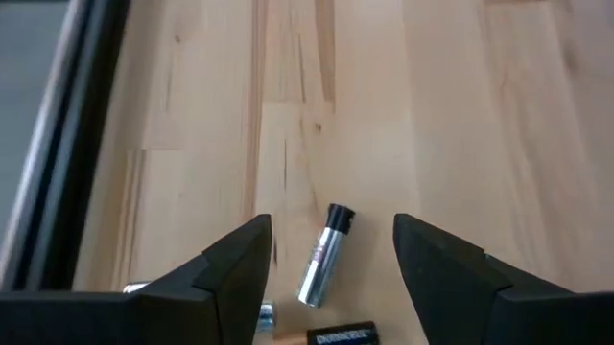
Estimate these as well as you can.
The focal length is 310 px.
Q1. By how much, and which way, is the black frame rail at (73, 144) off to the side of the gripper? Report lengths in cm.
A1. Left 13.2cm.

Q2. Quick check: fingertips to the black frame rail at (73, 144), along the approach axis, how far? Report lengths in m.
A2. 0.057m.

